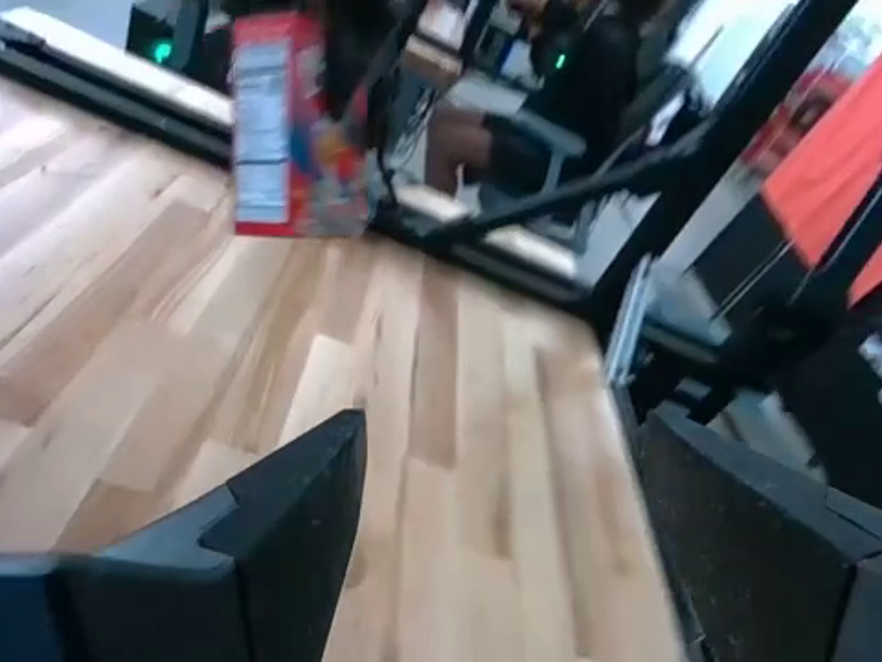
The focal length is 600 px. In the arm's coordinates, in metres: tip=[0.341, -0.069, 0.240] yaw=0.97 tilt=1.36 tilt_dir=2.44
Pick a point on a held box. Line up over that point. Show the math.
Held box: pixel (282, 129)
Spot straight below the gripper: below the image
Offset right in the image ~ -0.094 m
Offset up in the image ~ 0.254 m
Image right, in the arm's axes = (cos(yaw), sin(yaw)) = (cos(0.97), sin(0.97)) = (0.565, 0.825)
Image up, in the arm's axes = (-sin(yaw), cos(yaw)) = (-0.825, 0.565)
Move = offset right * image right + offset up * image up = -0.094 * (0.565, 0.825) + 0.254 * (-0.825, 0.565) = (-0.263, 0.066) m
New position = tip + move = (0.341, -0.069) + (-0.263, 0.066) = (0.078, -0.003) m
Length of the move = sqrt((-0.263)**2 + 0.066**2) = 0.271 m
Already lined up (within 0.02 m)? 0.271 >= 0.02, so no
